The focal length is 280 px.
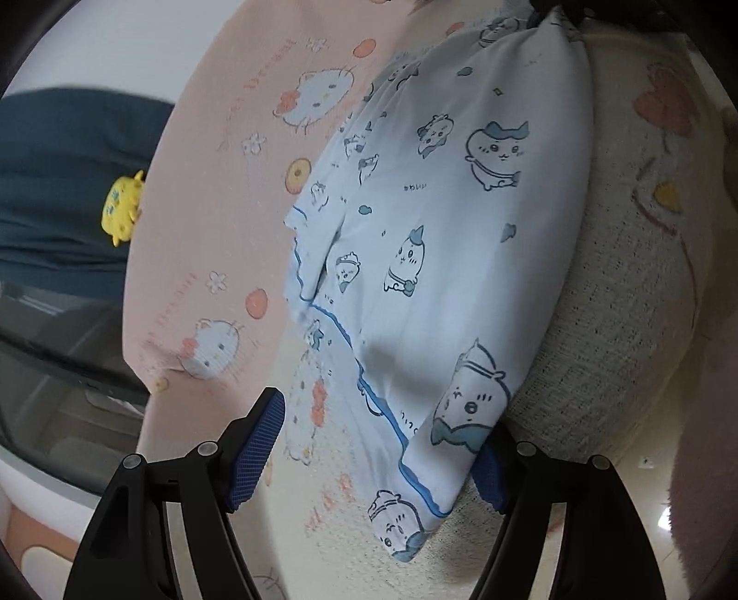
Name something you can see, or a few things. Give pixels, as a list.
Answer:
- blue shorts [442, 258]

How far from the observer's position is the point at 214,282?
18.48 inches

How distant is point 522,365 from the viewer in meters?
0.08

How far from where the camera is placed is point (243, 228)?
42.8 cm

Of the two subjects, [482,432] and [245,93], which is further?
[245,93]

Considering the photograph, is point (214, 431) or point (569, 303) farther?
point (214, 431)

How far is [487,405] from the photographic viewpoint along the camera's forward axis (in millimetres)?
78

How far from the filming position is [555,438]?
0.08 m

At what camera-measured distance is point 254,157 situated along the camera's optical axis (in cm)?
37.2

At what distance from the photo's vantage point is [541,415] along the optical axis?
3.28 inches

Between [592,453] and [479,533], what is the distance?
2.09 inches

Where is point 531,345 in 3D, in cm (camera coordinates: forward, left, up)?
(7.7, -5.1, -0.9)

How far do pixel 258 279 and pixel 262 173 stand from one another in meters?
0.18

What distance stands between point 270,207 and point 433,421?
0.41 m

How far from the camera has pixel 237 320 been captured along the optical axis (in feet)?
1.61

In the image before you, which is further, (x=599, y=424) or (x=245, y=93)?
(x=245, y=93)

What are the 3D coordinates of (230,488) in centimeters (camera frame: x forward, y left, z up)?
(6.0, 3.7, -4.7)
